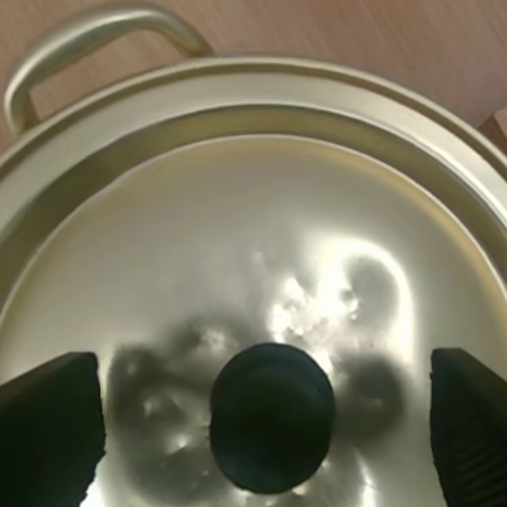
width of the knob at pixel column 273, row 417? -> about 1.0 inches
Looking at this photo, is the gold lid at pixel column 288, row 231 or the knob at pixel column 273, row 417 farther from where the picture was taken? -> the gold lid
